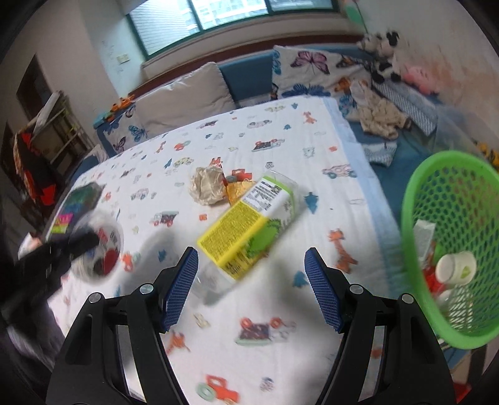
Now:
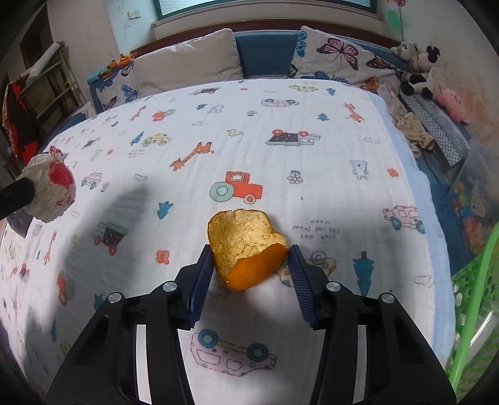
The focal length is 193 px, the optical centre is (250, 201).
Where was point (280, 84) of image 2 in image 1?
[259, 109]
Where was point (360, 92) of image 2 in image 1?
[316, 100]
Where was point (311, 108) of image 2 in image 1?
[279, 122]
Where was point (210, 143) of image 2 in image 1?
[220, 157]
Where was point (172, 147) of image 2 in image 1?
[196, 164]
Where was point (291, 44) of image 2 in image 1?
[268, 64]
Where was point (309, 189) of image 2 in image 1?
[277, 169]
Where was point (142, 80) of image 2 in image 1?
[146, 120]
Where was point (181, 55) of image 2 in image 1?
[176, 93]
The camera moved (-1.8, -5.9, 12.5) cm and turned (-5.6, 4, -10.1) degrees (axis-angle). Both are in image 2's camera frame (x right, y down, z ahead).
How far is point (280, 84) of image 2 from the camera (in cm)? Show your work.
In image 1: (259, 109)
Lens distortion: too large to triangulate
Depth ≈ 28.7 cm
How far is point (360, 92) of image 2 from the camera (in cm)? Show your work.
In image 1: (316, 100)
Lens distortion: too large to triangulate
Depth ≈ 25.9 cm
